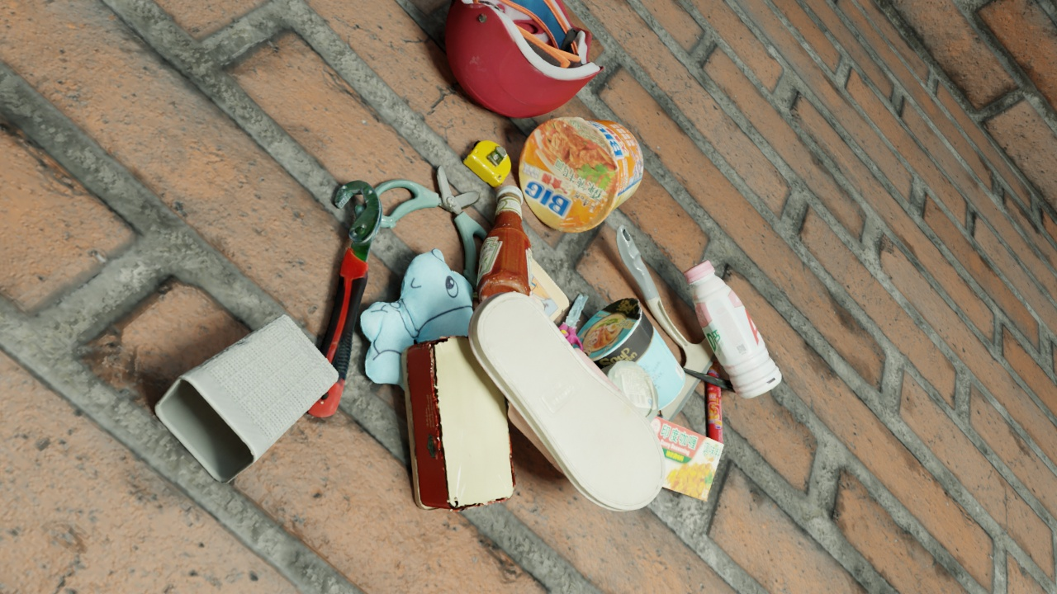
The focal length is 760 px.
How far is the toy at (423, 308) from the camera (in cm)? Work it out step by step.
Edge pixels: (365, 373), (466, 278)
Physical size ≈ 15.0 cm
Size in the image = √((466 − 365)² + (373 − 278)²) = 139 px
Depth = focal length × physical size / size in the image = 760 × 15.0 / 139 = 82.0 cm
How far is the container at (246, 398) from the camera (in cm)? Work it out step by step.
Edge pixels: (184, 447), (305, 334)
Physical size ≈ 14.4 cm
Size in the image = √((305 − 184)² + (447 − 334)²) = 166 px
Depth = focal length × physical size / size in the image = 760 × 14.4 / 166 = 65.9 cm
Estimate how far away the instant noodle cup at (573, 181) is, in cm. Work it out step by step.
Edge pixels: (518, 174), (643, 174)
Physical size ≈ 16.8 cm
Size in the image = 643 − 518 = 125 px
Depth = focal length × physical size / size in the image = 760 × 16.8 / 125 = 102.1 cm
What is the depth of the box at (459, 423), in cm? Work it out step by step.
Edge pixels: (449, 336), (467, 507)
Physical size ≈ 17.2 cm
Size in the image = √((467 − 449)² + (507 − 336)²) = 172 px
Depth = focal length × physical size / size in the image = 760 × 17.2 / 172 = 76.0 cm
